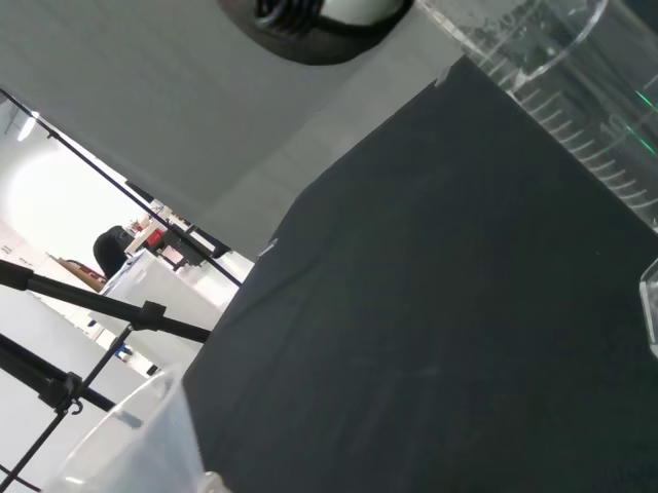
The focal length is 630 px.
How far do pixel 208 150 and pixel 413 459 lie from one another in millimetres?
1168

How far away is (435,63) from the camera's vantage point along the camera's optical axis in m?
1.139

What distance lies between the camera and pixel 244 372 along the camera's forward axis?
1.997 feet

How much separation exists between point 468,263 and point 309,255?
0.341 metres

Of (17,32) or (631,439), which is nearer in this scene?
(631,439)

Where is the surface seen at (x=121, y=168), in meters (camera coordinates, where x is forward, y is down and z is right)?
(1.535, -0.192, -0.510)

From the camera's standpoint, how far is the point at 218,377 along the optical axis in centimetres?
66.3

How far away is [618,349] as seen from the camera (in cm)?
25.2

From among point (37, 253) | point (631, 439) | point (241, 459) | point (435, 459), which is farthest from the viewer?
point (37, 253)

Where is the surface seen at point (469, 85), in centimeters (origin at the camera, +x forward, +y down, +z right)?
(70.4, -18.1, 15.4)

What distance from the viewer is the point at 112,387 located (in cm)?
253.7

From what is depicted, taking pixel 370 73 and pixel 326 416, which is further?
pixel 370 73

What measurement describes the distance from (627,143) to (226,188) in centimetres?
133.4

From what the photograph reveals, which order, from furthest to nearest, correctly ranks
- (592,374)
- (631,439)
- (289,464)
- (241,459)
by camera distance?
(241,459), (289,464), (592,374), (631,439)

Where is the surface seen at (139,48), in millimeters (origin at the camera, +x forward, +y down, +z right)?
(1253, -395, -380)

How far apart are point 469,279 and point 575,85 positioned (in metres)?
0.242

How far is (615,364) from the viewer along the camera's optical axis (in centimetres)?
24.8

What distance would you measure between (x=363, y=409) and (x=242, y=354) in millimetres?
303

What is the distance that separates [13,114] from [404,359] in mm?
7493

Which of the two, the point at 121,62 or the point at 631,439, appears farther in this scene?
the point at 121,62

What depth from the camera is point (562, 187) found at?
378 mm

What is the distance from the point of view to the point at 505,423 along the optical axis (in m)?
0.273

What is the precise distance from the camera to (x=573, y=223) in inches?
13.45
